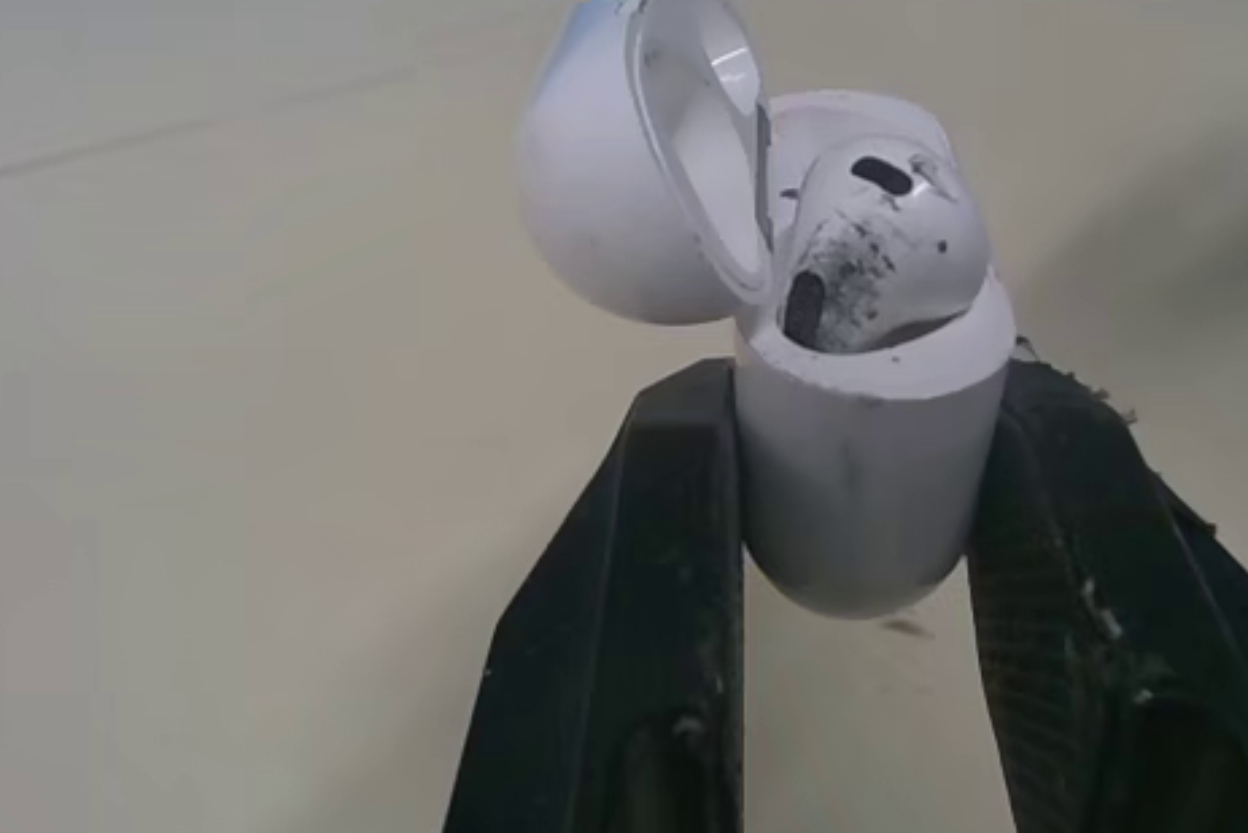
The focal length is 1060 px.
- How far from the camera would you say the earbud at <885, 257> is in inches?
= 2.8
- Looking at the earbud at <885, 257>, how wide is it in inches?
= 0.6
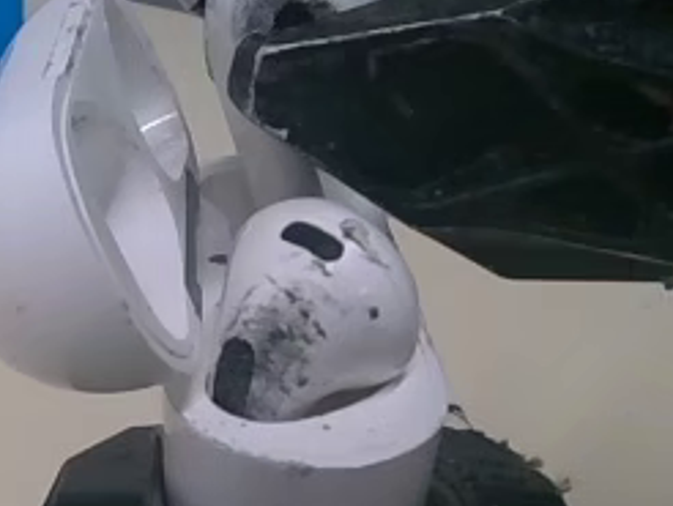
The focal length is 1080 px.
- How far from the camera would you say the earbud at <321, 318> is in inches?
= 2.8
